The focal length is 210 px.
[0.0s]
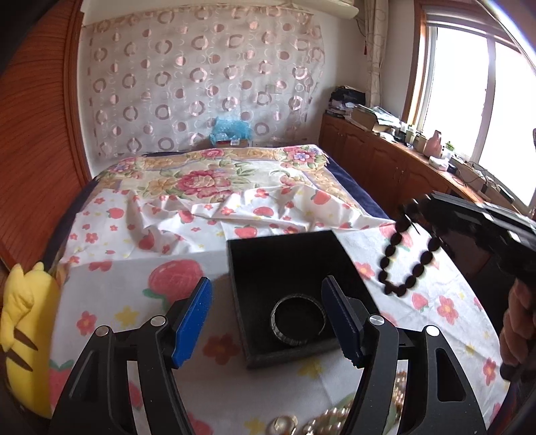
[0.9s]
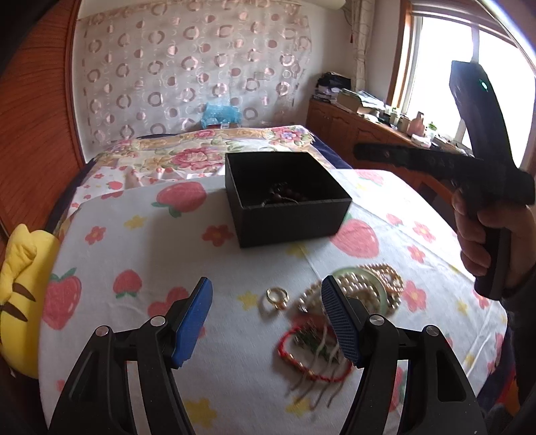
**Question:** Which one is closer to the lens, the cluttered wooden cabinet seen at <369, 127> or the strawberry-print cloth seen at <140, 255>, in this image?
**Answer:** In this photo, of the cluttered wooden cabinet seen at <369, 127> and the strawberry-print cloth seen at <140, 255>, the one closer to the camera is the strawberry-print cloth.

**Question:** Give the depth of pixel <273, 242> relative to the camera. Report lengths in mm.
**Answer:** The distance from the camera to pixel <273, 242> is 230 millimetres.

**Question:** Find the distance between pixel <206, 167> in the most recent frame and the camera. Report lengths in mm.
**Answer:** From where the picture was taken, pixel <206, 167> in the most recent frame is about 927 millimetres away.

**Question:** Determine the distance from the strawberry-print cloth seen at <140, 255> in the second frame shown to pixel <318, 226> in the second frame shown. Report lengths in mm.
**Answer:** The distance from the strawberry-print cloth seen at <140, 255> in the second frame shown to pixel <318, 226> in the second frame shown is 206 millimetres.

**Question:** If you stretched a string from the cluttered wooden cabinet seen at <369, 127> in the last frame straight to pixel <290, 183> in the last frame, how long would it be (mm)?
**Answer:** A string stretched from the cluttered wooden cabinet seen at <369, 127> in the last frame to pixel <290, 183> in the last frame would measure 1511 millimetres.

